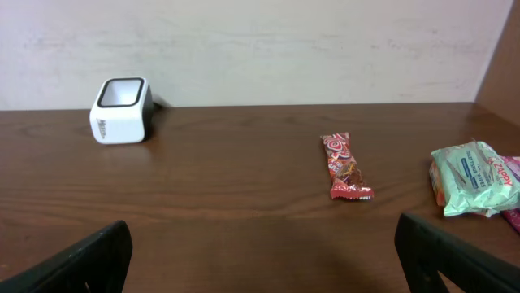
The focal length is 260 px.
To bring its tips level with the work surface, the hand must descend 163 millimeters.
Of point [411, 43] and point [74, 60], point [74, 60] is lower.
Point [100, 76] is 76 millimeters above the work surface.
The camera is 243 millimeters above the work surface.
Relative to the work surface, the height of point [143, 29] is 167 millimeters.
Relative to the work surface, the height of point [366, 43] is 133 millimeters.
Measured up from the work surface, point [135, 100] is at 69 millimeters.
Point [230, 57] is 108 millimeters above the work surface.
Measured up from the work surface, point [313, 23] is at 173 millimeters.
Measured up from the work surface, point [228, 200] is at 0 millimeters.
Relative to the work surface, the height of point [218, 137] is 0 millimeters.
